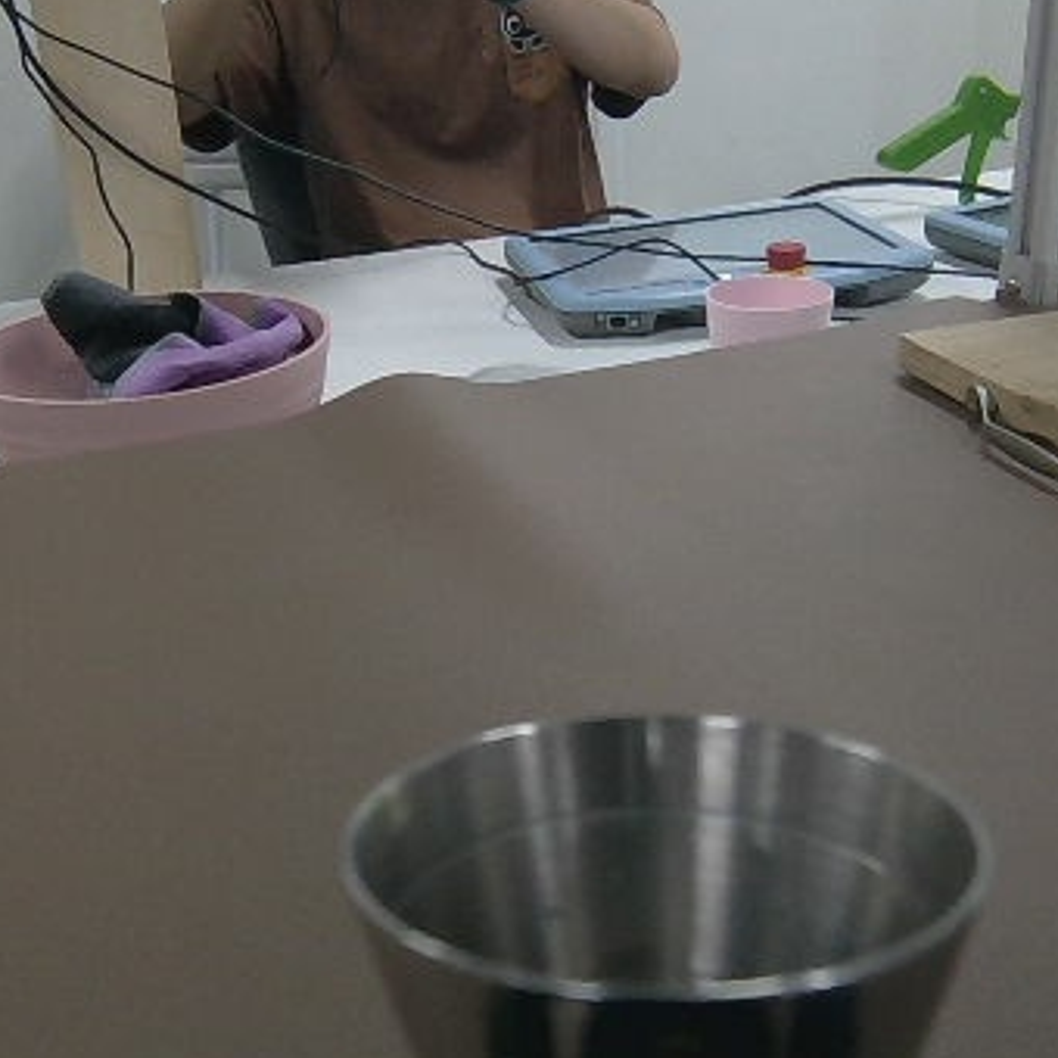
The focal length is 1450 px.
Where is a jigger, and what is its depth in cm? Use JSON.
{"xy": [667, 935], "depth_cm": 14.9}
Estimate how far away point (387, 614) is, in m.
0.46
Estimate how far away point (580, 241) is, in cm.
118.8
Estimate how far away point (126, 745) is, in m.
0.40
